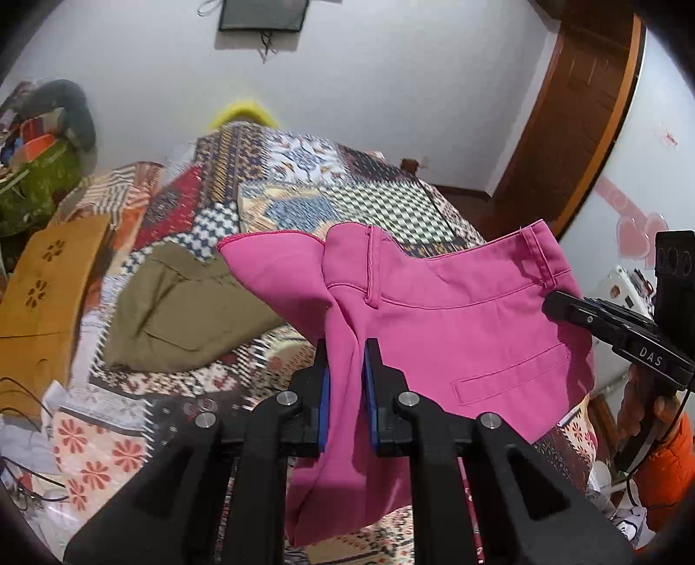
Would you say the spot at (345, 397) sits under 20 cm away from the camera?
Yes
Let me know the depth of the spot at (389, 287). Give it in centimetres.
15.0 cm
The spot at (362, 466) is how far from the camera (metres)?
0.087 m
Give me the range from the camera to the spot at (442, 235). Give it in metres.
0.543 m
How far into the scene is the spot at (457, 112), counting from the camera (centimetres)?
150.6 cm
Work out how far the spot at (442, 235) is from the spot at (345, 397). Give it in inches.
19.9 in
